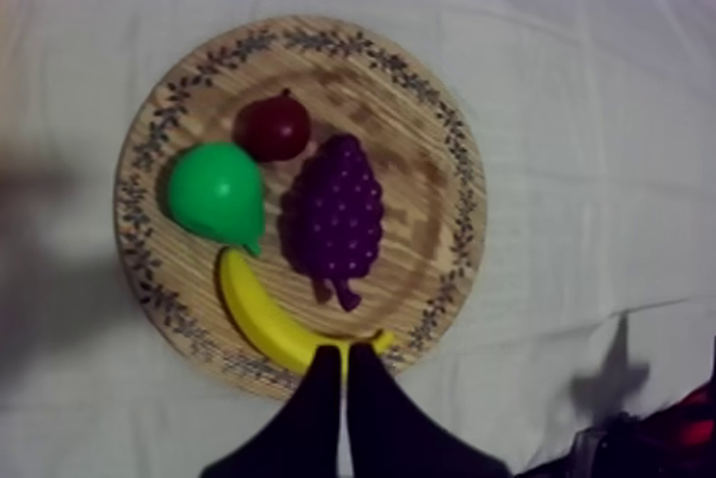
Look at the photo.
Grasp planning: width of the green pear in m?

0.068

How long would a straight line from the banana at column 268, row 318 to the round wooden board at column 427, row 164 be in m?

0.202

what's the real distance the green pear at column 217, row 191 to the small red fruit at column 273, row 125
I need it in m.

0.069

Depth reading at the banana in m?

0.354

